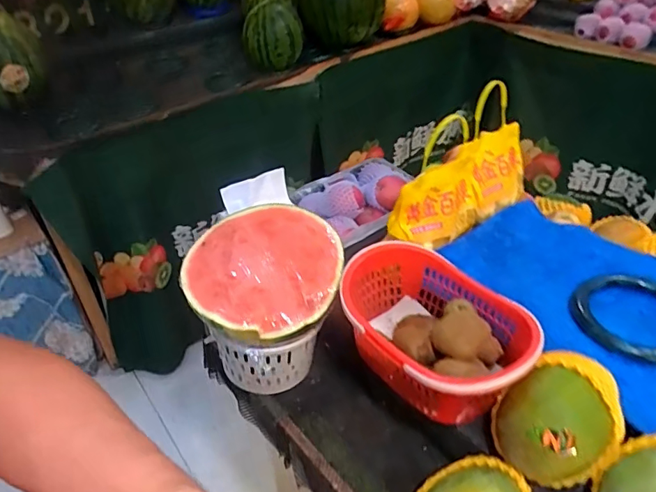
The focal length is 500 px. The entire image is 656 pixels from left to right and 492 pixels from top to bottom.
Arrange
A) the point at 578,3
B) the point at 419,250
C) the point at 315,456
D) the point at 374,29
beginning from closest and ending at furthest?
the point at 315,456 < the point at 419,250 < the point at 374,29 < the point at 578,3

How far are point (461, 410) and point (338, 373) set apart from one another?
0.239 metres

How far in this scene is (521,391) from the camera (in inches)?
23.73

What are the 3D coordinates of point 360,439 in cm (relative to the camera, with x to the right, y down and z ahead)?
(4.8, 28.6, 74.3)

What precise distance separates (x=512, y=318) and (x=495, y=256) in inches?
5.43

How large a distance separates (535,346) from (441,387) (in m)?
0.122

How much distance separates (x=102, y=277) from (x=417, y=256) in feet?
4.063

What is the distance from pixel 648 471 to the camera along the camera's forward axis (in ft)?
1.748

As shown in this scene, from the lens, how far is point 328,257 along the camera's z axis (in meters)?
0.710

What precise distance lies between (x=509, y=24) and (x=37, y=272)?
6.799 ft

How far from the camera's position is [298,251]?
2.386 ft

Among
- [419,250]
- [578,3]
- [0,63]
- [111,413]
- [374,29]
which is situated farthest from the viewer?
[578,3]

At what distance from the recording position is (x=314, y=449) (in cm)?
71.4

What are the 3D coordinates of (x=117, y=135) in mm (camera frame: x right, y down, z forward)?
(-656, -344, 1515)

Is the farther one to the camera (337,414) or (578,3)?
(578,3)

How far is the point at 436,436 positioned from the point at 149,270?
1.227 meters

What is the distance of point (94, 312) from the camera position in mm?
1726

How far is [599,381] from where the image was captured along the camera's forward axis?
583 mm

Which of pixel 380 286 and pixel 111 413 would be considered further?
pixel 380 286

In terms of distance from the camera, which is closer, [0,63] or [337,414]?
[337,414]

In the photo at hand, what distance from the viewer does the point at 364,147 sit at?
80.89 inches

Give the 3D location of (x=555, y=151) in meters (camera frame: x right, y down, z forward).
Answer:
(0.932, -0.388, 2.115)

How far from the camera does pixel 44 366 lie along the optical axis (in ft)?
1.230
